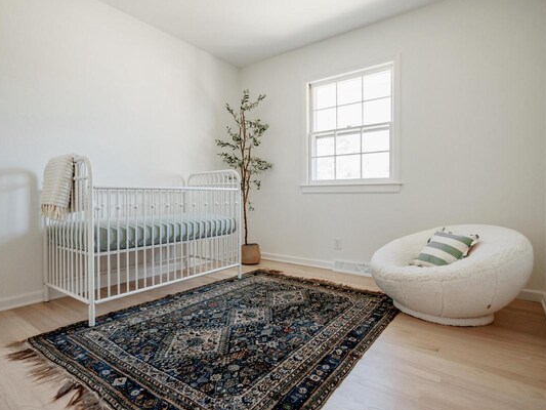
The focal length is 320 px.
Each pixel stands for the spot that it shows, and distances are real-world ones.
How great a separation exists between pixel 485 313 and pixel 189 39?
340cm

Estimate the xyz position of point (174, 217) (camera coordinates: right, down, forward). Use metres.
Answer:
(-0.77, 0.10, 2.42)

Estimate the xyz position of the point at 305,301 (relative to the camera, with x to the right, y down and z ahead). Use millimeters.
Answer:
(223, 675, 2245)

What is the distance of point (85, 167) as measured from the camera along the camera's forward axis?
1906 millimetres

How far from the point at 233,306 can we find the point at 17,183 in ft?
5.59

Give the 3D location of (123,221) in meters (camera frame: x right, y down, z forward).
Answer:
(-1.03, 0.12, 2.11)

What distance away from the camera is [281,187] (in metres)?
3.65

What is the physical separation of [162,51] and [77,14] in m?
0.80

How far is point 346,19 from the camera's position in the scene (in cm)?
294

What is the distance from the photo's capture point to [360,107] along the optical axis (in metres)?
3.20

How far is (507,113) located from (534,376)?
6.19 feet

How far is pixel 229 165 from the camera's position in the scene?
12.6ft

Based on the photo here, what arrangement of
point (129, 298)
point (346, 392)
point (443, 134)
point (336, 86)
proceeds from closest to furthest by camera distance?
1. point (346, 392)
2. point (129, 298)
3. point (443, 134)
4. point (336, 86)

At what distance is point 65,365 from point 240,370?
30.8 inches

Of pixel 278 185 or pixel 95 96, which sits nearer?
pixel 95 96

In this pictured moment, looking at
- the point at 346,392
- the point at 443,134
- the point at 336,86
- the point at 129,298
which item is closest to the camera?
the point at 346,392

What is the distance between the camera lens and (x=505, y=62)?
8.13 feet

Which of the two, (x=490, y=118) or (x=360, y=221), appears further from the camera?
(x=360, y=221)

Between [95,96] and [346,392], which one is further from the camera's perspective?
[95,96]

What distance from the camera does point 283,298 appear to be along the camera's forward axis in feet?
7.57

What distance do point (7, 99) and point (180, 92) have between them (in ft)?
5.11

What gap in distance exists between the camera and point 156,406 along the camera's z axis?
43.7 inches

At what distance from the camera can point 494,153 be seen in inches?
99.7
